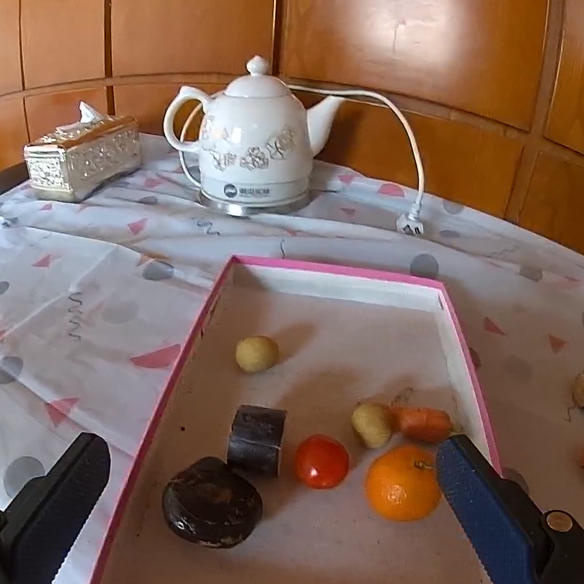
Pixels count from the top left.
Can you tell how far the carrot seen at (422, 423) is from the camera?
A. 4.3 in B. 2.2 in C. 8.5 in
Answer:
C
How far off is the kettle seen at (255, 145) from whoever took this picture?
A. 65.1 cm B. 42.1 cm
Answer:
B
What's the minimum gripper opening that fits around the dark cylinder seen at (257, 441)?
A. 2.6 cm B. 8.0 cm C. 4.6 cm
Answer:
A
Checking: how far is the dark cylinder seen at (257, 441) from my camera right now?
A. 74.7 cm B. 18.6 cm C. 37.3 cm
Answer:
B
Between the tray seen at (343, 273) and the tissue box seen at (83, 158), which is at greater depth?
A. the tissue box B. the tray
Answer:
A
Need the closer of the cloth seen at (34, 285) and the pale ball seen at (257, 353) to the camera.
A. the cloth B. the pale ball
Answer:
B
